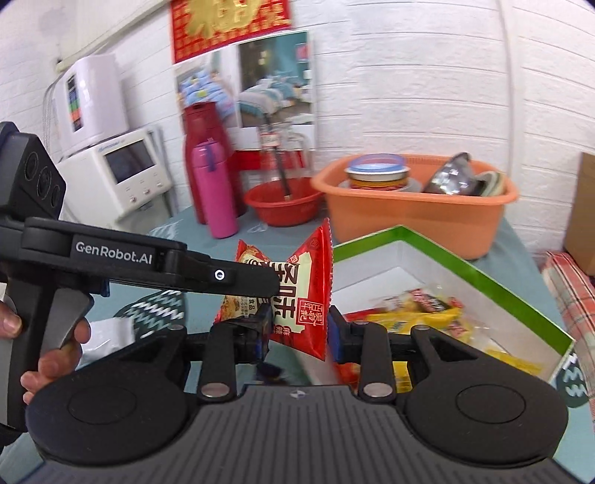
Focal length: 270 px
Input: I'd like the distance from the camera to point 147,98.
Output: 654 mm
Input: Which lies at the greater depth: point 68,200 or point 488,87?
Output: Point 68,200
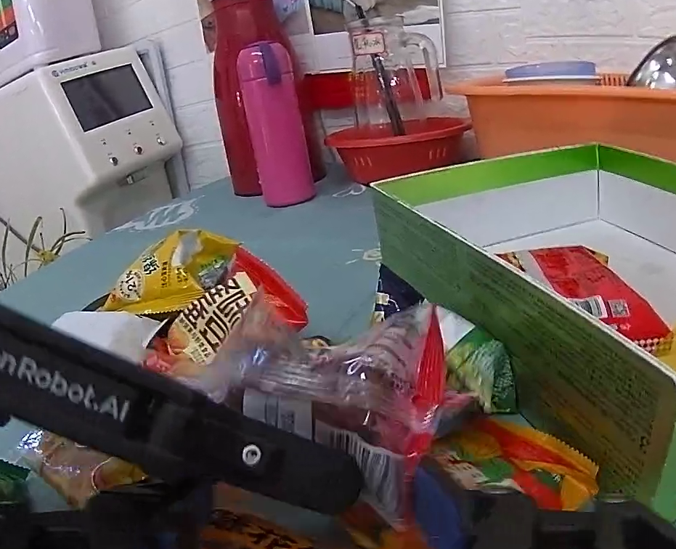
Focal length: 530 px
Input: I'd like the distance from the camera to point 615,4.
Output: 525 mm
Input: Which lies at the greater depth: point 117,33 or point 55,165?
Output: Point 117,33
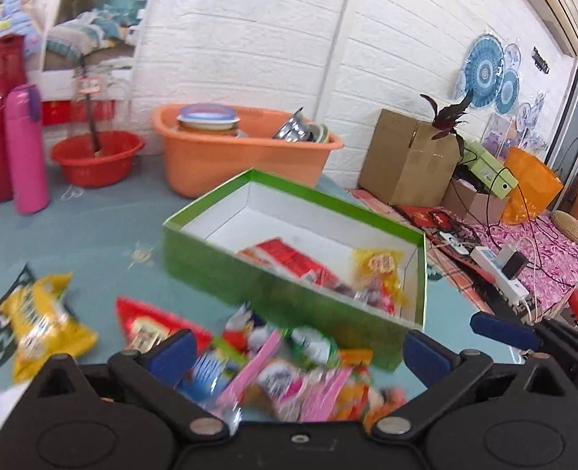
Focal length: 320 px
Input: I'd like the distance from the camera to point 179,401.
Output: 64 mm
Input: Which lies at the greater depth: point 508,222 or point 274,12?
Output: Point 508,222
